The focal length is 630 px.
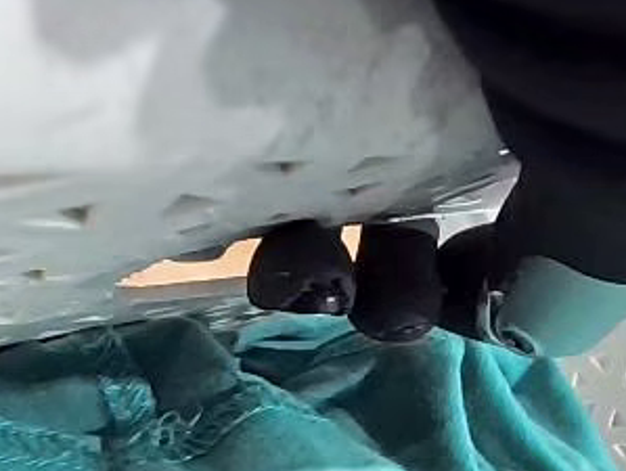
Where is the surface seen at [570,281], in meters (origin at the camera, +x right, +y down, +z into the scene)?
(0.037, 0.007, 0.089)

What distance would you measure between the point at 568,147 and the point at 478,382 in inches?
3.66

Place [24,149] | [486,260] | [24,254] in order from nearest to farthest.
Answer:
[24,149] → [24,254] → [486,260]

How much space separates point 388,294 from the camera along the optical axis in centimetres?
10.3

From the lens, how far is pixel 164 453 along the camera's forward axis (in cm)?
10.1

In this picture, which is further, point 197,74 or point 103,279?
point 103,279

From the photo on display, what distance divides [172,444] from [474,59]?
2.95 inches

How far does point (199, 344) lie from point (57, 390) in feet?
0.083

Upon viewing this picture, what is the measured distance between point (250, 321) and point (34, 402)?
45 millimetres

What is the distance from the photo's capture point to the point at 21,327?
102 millimetres

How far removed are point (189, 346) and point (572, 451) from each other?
99mm

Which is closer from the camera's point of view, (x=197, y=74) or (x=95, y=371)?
(x=197, y=74)

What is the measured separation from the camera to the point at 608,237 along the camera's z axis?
80 mm

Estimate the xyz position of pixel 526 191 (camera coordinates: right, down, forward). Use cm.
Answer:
(2.9, -0.6, 8.5)

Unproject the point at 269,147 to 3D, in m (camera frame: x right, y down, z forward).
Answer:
(-0.005, -0.010, 0.072)

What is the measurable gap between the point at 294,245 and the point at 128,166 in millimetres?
35

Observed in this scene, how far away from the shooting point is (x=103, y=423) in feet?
0.346

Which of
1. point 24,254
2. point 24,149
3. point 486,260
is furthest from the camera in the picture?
point 486,260

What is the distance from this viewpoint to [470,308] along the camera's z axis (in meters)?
0.107

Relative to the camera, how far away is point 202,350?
116 mm

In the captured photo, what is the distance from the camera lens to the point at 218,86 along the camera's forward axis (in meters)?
0.062

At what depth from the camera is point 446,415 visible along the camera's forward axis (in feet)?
0.445

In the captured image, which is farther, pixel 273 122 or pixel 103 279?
pixel 103 279
